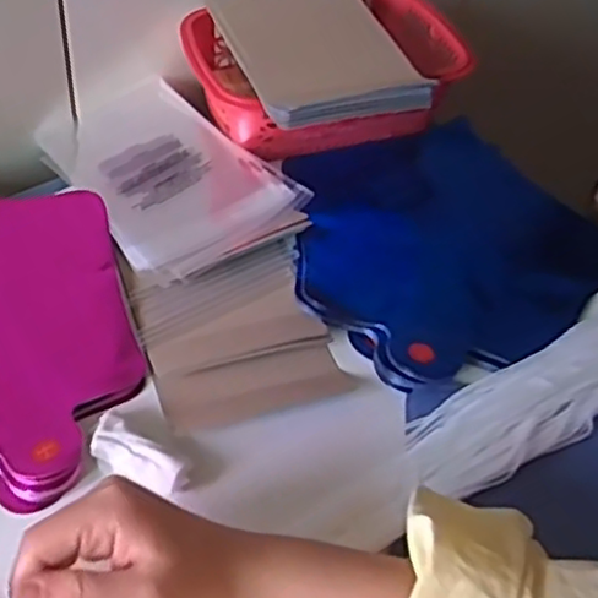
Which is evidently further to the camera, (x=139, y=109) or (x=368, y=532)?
(x=139, y=109)

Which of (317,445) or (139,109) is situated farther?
(139,109)

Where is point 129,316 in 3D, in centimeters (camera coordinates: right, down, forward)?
(-11.4, 1.1, 52.9)

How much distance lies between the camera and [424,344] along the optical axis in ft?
1.721

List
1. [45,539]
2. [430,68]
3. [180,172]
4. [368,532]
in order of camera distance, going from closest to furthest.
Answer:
[45,539] → [368,532] → [180,172] → [430,68]

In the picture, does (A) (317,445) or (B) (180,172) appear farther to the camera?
(B) (180,172)

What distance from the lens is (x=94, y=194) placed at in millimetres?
579

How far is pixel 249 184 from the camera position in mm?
608

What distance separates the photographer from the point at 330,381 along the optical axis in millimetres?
516

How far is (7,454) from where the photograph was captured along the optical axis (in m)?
0.440

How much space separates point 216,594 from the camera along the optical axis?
349 mm

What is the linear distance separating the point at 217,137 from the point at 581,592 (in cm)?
40.0

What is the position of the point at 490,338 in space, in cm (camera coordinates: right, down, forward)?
(12.1, 2.2, 55.6)

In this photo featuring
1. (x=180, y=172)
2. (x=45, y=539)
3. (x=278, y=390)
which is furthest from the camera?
(x=180, y=172)

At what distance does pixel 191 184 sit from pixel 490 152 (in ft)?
0.838

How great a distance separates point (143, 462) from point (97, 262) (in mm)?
160

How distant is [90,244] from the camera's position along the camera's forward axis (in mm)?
556

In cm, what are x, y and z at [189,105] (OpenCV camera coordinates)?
(-9.3, -16.4, 65.4)

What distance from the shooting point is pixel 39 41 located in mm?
660

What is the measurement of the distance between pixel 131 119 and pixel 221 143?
0.304ft

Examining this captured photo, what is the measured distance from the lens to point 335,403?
0.508 meters

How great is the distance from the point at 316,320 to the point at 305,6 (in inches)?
11.17

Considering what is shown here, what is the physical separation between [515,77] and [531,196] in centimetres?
61.5
